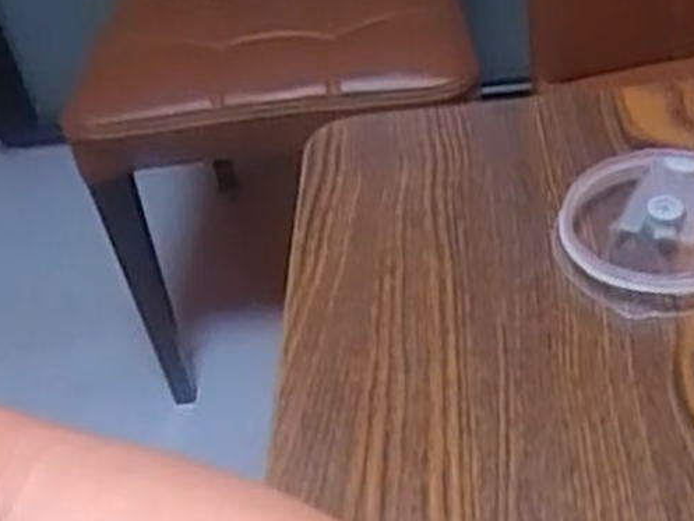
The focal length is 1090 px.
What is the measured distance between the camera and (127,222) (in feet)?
4.553

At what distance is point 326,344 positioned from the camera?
0.409m

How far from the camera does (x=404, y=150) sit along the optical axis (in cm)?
50.0

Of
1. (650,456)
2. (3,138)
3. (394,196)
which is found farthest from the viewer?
(3,138)

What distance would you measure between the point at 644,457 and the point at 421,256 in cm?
13.0

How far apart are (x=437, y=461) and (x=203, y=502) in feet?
0.362

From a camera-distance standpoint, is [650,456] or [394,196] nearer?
[650,456]

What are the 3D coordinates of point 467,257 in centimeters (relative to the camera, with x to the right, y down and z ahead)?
(4.8, -0.1, 43.2)

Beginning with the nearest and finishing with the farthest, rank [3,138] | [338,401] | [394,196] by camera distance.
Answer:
[338,401] < [394,196] < [3,138]

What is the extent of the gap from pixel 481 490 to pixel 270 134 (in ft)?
3.018

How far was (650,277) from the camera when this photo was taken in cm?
39.0

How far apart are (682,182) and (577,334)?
88mm

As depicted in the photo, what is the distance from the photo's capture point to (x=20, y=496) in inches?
10.95

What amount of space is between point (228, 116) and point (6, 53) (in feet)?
2.755

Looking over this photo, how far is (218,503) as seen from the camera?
0.274m

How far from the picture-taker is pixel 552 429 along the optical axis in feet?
1.180

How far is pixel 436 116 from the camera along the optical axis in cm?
50.8

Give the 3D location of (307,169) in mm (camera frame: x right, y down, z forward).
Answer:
(-17, -42, 502)

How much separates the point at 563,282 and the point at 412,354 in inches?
2.57

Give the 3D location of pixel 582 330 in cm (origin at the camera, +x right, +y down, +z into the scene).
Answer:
(8.6, 2.6, 39.2)

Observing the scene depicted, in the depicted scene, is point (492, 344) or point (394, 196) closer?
point (492, 344)

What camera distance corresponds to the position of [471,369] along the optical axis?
1.278 feet
